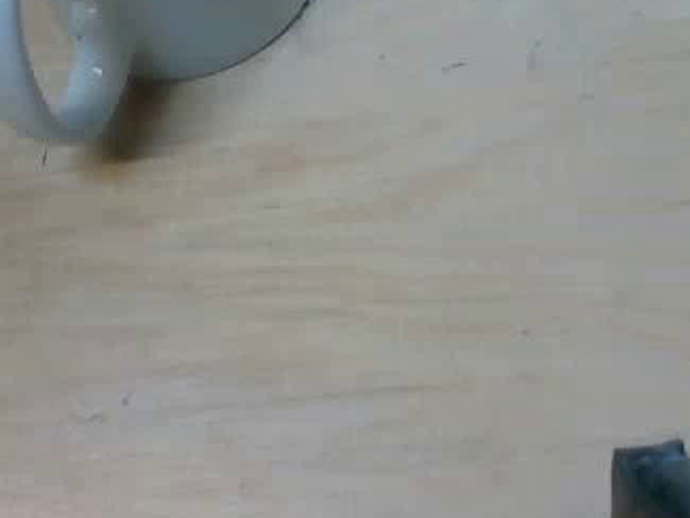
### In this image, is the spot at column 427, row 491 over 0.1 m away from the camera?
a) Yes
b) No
a

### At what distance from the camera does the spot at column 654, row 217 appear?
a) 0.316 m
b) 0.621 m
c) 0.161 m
a

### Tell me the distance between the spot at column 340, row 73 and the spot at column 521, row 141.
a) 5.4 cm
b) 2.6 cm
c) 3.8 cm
a

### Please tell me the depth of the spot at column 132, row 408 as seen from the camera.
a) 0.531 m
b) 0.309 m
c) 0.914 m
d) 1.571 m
b

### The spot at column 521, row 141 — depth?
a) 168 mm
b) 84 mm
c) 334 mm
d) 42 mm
c

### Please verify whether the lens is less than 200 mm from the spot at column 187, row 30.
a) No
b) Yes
a

